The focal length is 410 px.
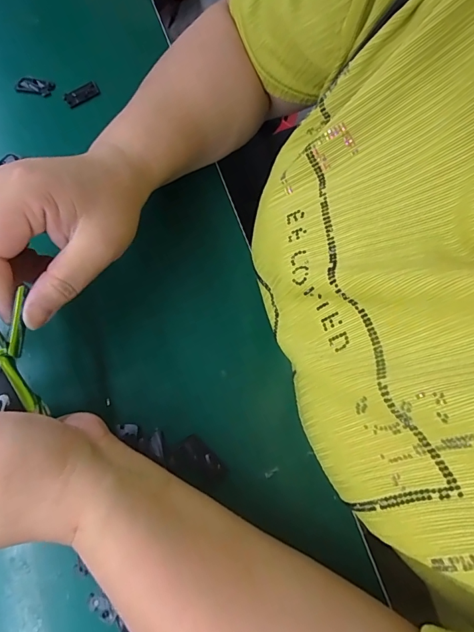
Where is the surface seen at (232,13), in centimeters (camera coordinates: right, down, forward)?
(-0.6, -24.0, 30.7)

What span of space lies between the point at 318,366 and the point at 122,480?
11.2cm

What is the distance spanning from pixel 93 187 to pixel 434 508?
0.217 metres

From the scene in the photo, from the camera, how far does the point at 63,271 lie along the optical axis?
0.707 ft

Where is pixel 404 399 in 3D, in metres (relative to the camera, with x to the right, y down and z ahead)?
(0.065, 0.032, 0.179)

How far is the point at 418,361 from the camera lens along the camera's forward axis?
185mm

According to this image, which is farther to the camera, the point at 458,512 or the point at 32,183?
the point at 32,183

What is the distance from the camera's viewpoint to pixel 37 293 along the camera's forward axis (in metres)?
0.213

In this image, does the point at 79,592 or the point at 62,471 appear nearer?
the point at 62,471

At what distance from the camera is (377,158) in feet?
0.711

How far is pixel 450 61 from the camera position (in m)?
0.187

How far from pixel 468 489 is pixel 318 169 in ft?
0.543

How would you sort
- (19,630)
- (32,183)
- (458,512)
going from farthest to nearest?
(19,630)
(32,183)
(458,512)

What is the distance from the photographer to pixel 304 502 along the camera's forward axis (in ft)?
0.905

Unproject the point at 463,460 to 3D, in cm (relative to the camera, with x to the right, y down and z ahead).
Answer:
(8.2, 5.2, 17.2)

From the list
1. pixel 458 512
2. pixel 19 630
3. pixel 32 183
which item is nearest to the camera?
pixel 458 512

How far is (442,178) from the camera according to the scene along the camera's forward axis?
0.652ft

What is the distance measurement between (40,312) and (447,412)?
19.5cm

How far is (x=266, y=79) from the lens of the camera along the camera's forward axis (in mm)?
314

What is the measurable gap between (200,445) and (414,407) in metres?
0.149

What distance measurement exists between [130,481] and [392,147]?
21.1 centimetres

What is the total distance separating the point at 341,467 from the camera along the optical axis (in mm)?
213

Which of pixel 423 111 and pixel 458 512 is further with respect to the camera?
pixel 423 111
